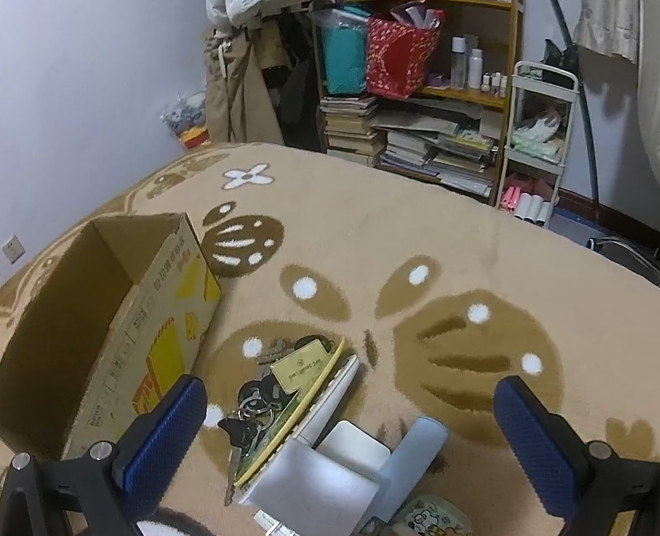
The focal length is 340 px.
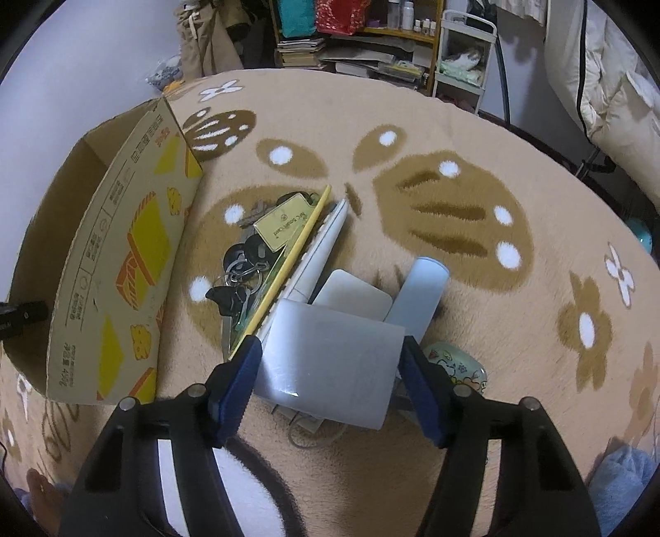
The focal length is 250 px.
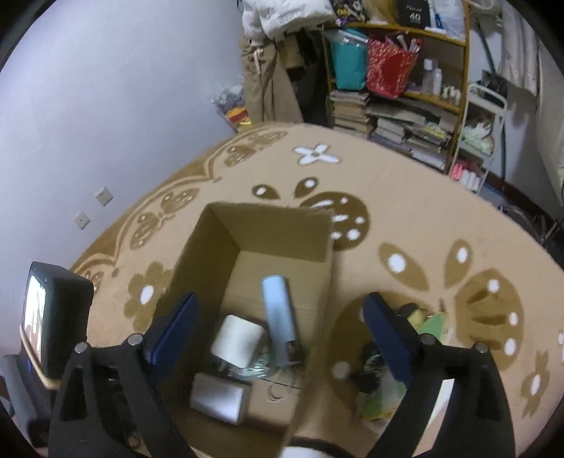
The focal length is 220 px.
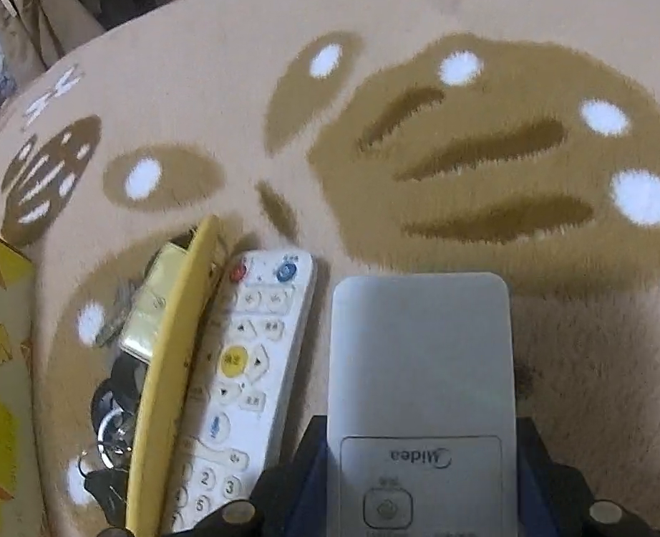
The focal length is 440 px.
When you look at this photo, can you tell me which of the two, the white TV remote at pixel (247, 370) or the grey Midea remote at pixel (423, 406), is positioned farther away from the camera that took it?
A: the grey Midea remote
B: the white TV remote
B
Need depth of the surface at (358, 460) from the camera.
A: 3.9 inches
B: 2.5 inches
A
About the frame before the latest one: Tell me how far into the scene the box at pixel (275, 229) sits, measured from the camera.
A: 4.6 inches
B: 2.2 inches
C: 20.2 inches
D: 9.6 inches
D
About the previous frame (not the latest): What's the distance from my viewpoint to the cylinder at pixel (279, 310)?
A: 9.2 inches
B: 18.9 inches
A
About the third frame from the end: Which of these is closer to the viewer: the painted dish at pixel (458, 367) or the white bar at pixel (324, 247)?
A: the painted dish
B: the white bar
A
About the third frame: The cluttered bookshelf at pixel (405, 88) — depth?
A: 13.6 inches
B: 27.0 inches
B
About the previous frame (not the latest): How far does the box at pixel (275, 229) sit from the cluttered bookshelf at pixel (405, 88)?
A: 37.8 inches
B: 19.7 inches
A
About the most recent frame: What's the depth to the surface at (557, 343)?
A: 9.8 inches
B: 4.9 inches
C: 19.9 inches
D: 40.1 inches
B
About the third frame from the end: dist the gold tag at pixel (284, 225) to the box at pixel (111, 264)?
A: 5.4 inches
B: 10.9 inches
A
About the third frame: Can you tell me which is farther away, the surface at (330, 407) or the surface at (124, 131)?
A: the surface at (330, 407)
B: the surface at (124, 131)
B
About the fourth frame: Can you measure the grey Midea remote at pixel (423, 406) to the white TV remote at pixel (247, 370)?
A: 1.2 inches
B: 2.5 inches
B
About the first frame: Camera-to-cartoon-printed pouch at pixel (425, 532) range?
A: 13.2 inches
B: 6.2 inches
B
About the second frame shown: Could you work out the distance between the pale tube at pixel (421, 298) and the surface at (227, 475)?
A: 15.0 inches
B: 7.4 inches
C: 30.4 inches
B
